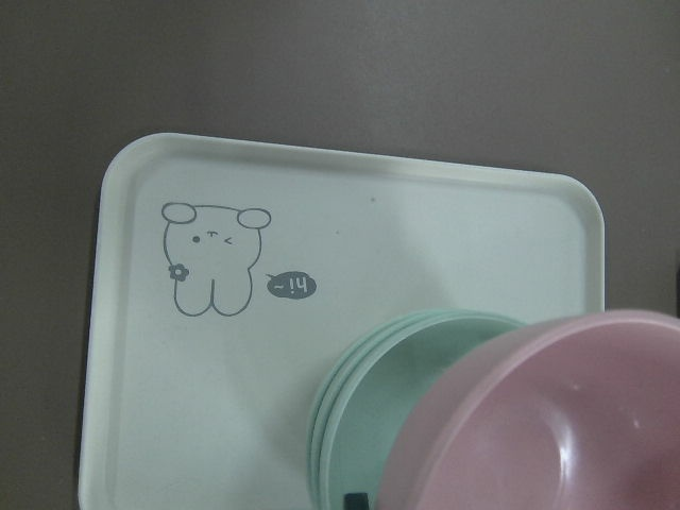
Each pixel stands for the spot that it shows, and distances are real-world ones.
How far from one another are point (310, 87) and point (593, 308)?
234 mm

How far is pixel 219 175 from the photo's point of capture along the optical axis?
28.1cm

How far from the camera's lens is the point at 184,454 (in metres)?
0.266

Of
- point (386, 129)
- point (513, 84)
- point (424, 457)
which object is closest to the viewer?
point (424, 457)

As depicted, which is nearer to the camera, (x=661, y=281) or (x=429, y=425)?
(x=429, y=425)

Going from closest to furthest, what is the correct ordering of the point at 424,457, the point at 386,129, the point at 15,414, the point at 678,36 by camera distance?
the point at 424,457 → the point at 15,414 → the point at 386,129 → the point at 678,36

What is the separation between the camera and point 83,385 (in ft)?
0.846

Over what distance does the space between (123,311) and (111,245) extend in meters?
0.036

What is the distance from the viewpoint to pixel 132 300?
0.266 metres

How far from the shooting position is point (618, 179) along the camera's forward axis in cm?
34.5

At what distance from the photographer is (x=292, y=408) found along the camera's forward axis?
0.282 m

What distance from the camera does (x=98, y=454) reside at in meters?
0.254

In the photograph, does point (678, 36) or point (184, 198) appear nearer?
point (184, 198)

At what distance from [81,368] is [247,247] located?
0.107 m

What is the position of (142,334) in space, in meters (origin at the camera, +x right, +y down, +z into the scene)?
(-0.106, 0.041, 0.266)

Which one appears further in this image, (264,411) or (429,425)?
(264,411)

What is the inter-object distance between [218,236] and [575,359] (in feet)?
0.621

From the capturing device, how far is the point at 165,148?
10.66 inches

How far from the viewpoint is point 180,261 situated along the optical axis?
0.273 meters

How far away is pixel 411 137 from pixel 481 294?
109 mm

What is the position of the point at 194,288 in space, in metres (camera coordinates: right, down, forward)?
(-0.081, 0.017, 0.274)

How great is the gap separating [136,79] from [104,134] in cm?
3.6

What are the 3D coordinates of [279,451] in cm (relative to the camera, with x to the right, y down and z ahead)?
(-3.4, 10.9, 27.8)
